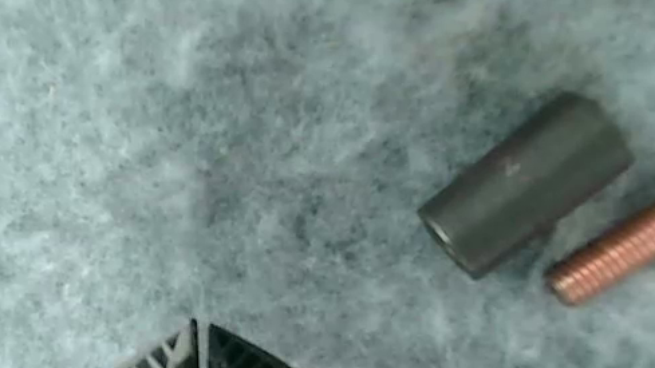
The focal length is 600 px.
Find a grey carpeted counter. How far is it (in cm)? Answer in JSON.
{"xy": [36, 111], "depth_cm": 12.0}
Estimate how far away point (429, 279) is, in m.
0.126
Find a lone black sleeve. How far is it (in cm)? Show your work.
Location: (524, 182)
Opposite edges: (497, 145), (558, 222)
Size in pixels = √((558 − 497)² + (222 − 145)²) = 98 px
True size ≈ 1.7 cm
Distance = focal length × true size / size in pixels = 600 × 1.7 / 98 = 10.4 cm
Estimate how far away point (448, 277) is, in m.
0.126
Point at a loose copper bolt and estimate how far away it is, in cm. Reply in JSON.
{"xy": [624, 260], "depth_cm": 11.4}
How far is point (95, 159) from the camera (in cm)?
12.2
